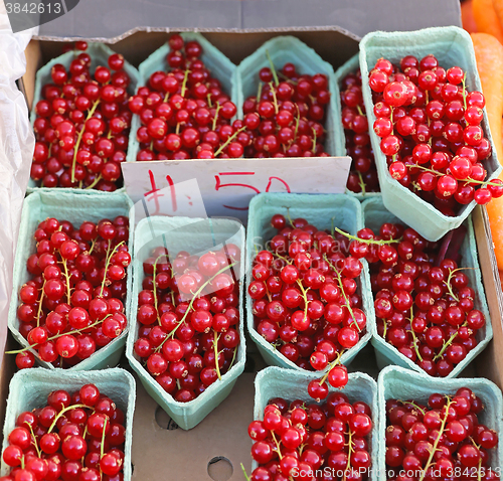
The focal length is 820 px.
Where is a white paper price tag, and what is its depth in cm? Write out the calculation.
Pixel: (226, 183)
Opposite edges: (126, 189), (347, 173)
Size in pixels = √((347 − 126)² + (189 − 173)²) = 222 px
True size ≈ 13.3 cm
Distance = focal length × true size ÷ size in pixels = 820 × 13.3 ÷ 222 = 49.1 cm
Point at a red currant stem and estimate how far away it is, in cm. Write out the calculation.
Pixel: (58, 335)
Opposite edges: (6, 353), (111, 315)
Size in pixels = √((111 − 6)² + (353 − 315)²) = 112 px
True size ≈ 5.9 cm
Distance = focal length × true size ÷ size in pixels = 820 × 5.9 ÷ 112 = 43.2 cm
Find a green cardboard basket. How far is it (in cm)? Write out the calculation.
Pixel: (194, 245)
Opposite edges: (182, 218), (188, 428)
Size in pixels = √((188 − 182)² + (428 − 218)²) = 210 px
True size ≈ 12.6 cm
Distance = focal length × true size ÷ size in pixels = 820 × 12.6 ÷ 210 = 49.2 cm
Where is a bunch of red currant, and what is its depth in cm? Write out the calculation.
Pixel: (308, 299)
Opposite edges: (292, 220), (326, 395)
Size in pixels = √((326 − 292)² + (395 − 220)²) = 178 px
True size ≈ 10.1 cm
Distance = focal length × true size ÷ size in pixels = 820 × 10.1 ÷ 178 = 46.5 cm
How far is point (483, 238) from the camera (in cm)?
48.0
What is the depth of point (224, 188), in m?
0.50
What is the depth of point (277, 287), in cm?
46.3
